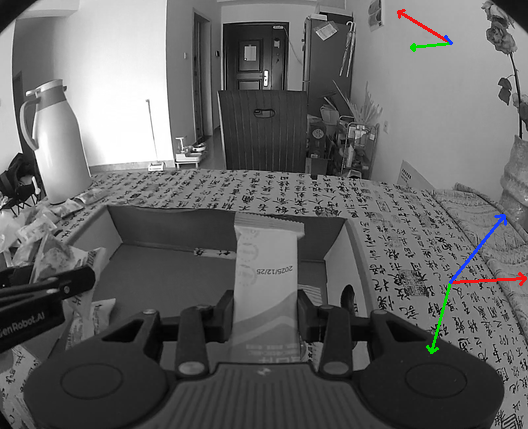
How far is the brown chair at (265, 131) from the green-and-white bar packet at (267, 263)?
The distance is about 98.7 centimetres.
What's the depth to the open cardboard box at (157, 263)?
30.7 centimetres, roughly.
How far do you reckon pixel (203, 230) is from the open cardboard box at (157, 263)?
About 7.9 centimetres apart.
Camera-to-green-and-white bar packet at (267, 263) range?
Its depth is about 14.8 centimetres.
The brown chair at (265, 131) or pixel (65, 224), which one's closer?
The closer one is pixel (65, 224).
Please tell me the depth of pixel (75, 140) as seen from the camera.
43.4 centimetres.
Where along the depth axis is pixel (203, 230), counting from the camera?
30.5 centimetres, roughly.
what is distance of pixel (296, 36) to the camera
Looks like 323.7 centimetres.
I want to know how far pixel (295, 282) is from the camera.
Approximately 13.9 centimetres.
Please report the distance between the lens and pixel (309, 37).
That's 204.1 centimetres.
